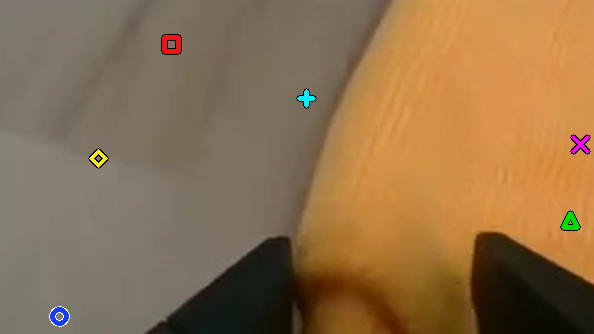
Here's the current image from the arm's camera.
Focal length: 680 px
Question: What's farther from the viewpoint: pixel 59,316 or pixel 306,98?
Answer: pixel 306,98

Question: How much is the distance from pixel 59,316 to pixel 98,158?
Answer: approximately 3.3 cm

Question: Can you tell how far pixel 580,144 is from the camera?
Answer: approximately 14.5 cm

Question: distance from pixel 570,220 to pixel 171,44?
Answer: approximately 9.5 cm

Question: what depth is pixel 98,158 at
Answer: approximately 13.4 cm

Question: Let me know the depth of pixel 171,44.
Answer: approximately 15.6 cm

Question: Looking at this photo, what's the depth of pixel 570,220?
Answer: approximately 13.2 cm

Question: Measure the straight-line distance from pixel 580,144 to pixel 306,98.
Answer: approximately 6.1 cm

